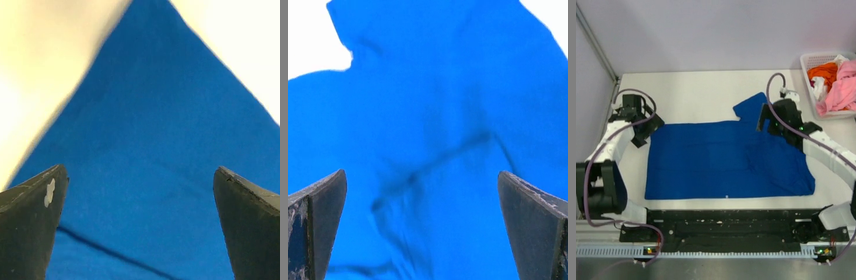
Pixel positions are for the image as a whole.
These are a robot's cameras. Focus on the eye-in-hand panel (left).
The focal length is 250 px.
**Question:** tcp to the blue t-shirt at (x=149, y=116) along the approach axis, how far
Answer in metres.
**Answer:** 0.088 metres

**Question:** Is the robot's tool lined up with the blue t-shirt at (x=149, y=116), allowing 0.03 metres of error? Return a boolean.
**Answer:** false

